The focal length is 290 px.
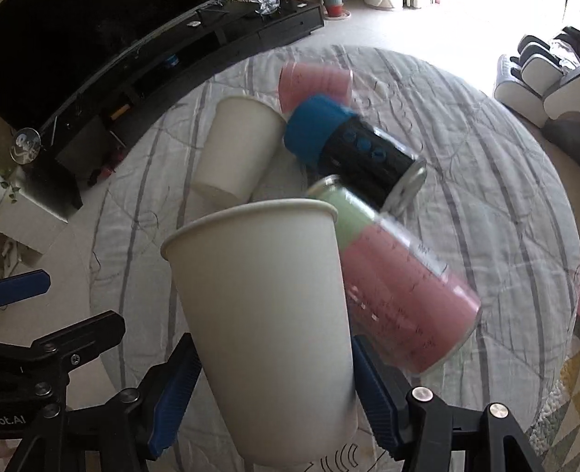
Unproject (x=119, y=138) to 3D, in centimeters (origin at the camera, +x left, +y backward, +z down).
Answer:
(91.9, -130.2, -56.2)

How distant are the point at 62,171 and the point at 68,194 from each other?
0.702 ft

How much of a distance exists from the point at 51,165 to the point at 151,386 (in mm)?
1937

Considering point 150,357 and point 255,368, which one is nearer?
point 255,368

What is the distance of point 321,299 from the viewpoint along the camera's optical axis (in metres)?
0.087

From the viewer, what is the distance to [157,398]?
0.067 meters

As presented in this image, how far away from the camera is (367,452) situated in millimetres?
156

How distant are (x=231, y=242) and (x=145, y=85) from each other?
65.50 inches

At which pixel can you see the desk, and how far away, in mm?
(486,209), 217 mm

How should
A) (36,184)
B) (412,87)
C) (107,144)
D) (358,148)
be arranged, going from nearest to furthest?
(358,148) → (412,87) → (36,184) → (107,144)

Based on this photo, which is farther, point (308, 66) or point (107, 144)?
point (107, 144)

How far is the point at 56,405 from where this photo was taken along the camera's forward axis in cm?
5.2

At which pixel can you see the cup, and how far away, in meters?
(265, 321), 0.080 meters

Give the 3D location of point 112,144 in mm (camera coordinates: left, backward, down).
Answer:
(1096, -1483, -609)

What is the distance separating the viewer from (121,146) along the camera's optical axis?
141.8 centimetres

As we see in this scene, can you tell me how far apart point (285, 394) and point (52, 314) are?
1.680 meters

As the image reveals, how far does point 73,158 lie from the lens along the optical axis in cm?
142.5

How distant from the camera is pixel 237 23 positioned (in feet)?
4.645

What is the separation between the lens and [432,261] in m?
0.153
